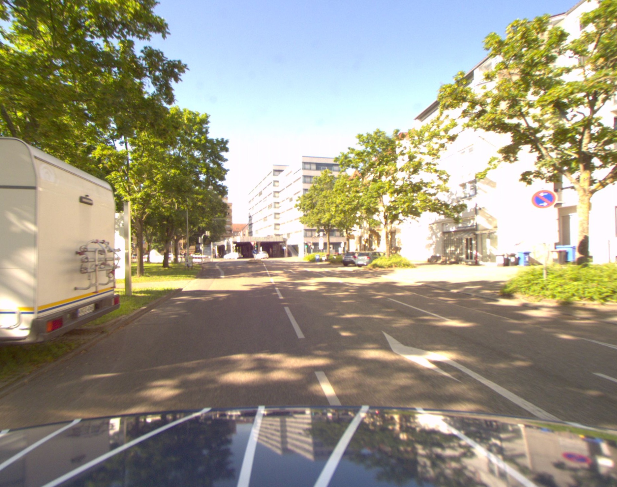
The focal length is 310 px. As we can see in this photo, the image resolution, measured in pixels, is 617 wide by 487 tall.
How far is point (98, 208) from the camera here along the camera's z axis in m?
4.77

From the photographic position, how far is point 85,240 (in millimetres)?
4360

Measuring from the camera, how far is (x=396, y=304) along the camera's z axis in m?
9.99

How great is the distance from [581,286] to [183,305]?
1161 cm

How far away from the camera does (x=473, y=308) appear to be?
9.96 m

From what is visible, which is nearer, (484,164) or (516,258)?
(516,258)

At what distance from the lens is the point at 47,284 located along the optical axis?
3.48 meters

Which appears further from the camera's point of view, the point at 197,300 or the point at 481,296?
the point at 481,296

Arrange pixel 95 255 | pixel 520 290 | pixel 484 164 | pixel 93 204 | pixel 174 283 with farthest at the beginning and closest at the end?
1. pixel 484 164
2. pixel 174 283
3. pixel 520 290
4. pixel 93 204
5. pixel 95 255

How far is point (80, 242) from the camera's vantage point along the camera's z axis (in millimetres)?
4246

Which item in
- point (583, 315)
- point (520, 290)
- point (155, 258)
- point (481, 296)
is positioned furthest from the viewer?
point (155, 258)

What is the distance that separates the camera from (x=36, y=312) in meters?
3.25

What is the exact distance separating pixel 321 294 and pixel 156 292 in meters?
6.50

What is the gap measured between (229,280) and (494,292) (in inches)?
497

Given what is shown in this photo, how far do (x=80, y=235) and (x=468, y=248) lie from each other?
95.6ft

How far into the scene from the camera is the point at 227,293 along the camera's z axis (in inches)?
465

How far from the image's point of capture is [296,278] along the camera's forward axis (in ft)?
59.9

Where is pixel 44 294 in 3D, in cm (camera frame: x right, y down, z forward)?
(-338, 66, 342)

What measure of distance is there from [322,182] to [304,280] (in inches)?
1319

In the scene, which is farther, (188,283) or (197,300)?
(188,283)

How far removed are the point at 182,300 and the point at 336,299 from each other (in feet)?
17.6

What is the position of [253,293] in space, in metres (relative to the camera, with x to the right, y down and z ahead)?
(-2.20, 1.95, 11.51)

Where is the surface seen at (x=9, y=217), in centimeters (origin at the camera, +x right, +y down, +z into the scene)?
(-351, -31, 310)
